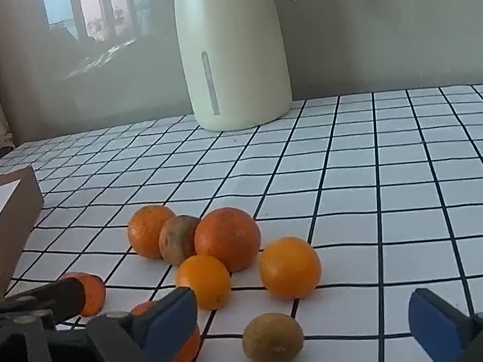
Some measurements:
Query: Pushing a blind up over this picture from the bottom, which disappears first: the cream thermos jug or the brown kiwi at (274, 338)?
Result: the brown kiwi
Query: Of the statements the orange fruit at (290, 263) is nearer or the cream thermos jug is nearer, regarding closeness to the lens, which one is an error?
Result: the cream thermos jug is nearer
